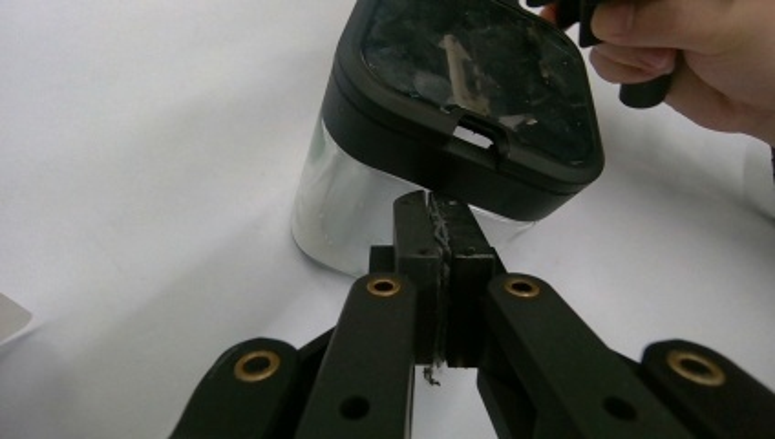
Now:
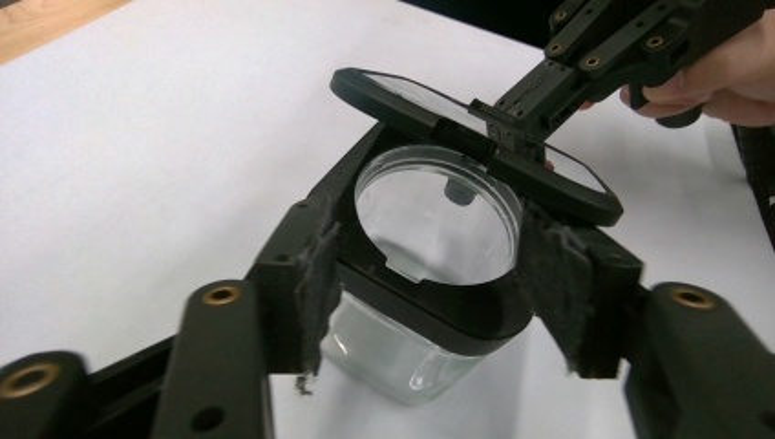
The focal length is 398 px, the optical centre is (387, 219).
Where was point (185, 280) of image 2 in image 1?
[198, 93]
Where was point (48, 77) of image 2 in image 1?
out of view
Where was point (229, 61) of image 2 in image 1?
out of view
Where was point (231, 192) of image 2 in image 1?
[265, 40]
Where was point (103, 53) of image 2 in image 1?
out of view
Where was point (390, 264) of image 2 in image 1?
moved
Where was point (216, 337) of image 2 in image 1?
on the gripper
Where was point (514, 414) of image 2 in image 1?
hidden
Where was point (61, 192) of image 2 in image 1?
out of view
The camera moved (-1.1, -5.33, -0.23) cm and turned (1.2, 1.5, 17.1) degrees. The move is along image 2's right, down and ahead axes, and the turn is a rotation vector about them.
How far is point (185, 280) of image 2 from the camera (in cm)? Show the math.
Match in image 1: (198, 93)
Lens distortion: small
With the camera's turn undone = (198, 93) rotated by (-1.2, -1.5, -17.1) degrees = (158, 163)
Parallax in y = 163 - 280 = -117 px
Pixels from centre = 163 - 219 = -56 px
Depth = (focal length * move down - pixels from centre * move ahead) / parallax = (398 * (-5.33) - (-56) * (-0.23)) / (-117) = (-2121.34 - 12.88) / (-117) = -2134.22 / (-117) = 18.2 cm
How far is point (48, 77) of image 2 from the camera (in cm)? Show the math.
Match in image 1: out of view, so can't triangulate
Depth: about 24.3 cm
